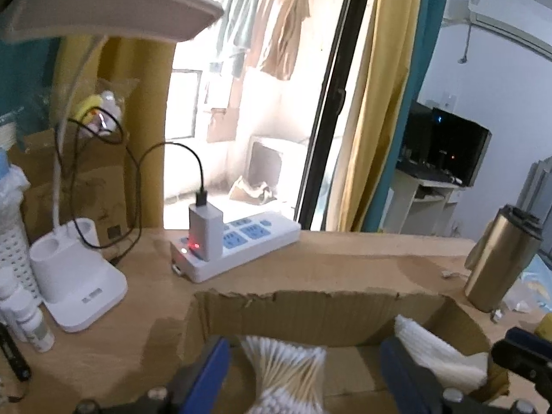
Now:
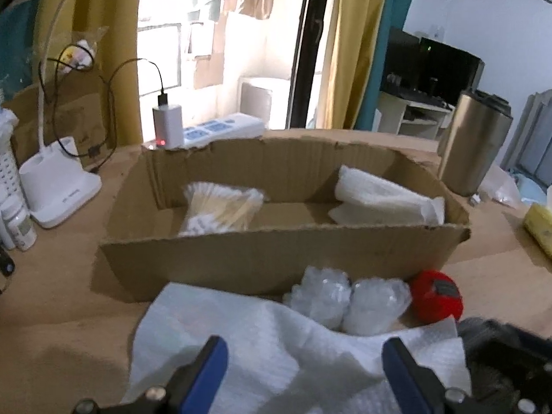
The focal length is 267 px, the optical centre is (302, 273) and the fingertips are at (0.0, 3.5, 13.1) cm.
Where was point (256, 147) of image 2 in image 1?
[320, 299]
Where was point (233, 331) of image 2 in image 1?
out of view
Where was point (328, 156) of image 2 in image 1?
[387, 307]
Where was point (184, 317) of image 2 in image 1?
out of view
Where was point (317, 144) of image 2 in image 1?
[380, 297]
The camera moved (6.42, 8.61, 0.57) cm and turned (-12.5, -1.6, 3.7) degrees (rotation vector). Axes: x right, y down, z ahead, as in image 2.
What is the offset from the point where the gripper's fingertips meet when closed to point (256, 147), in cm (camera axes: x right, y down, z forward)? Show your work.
Same point in image 1: (320, 299)
Lens distortion: too large to triangulate
Depth by eye ≈ 21.8 cm
Right of the camera ≈ -4.2 cm
Down from the camera ≈ -11.4 cm
Offset = (right, down, depth) − fingertips = (-4.2, -11.4, 21.8) − (0.0, 3.5, 13.1) = (-4.2, -14.9, 8.7) cm
Between the fingers? no
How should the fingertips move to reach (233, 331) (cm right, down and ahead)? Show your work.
Same point in image 1: out of view, so can't triangulate
Depth by eye ≈ 14.2 cm
Right of the camera ≈ -3.8 cm
Down from the camera ≈ 3.2 cm
Offset = (right, down, depth) − fingertips = (-3.8, 3.2, 14.2) − (0.0, 3.5, 13.1) = (-3.8, -0.3, 1.1) cm
Between the fingers? maybe
